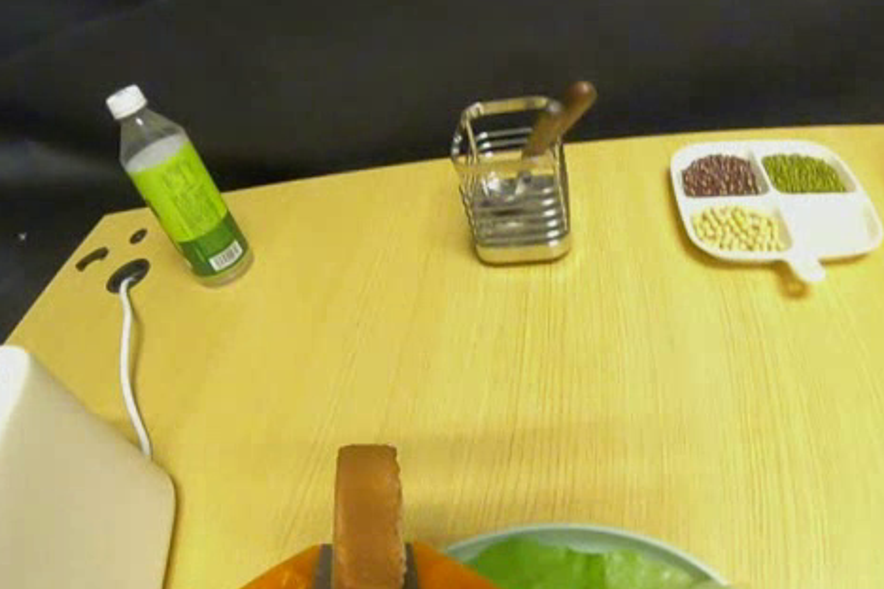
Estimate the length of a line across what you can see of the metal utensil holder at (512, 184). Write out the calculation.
Physical span: about 7.6 cm
Edge pixels: (460, 186), (565, 176)
Span in pixels = sqrt((565 - 460)^2 + (186 - 176)^2) = 105 px
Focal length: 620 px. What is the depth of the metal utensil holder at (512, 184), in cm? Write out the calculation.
Distance from the camera = focal length * physical span / span in pixels = 620 * 7.6 / 105 = 44.9 cm
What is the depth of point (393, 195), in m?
0.601
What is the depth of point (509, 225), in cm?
44.0
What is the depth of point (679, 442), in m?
0.304
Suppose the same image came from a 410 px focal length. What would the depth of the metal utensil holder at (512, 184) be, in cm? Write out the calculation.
Distance from the camera = focal length * physical span / span in pixels = 410 * 7.6 / 105 = 29.7 cm
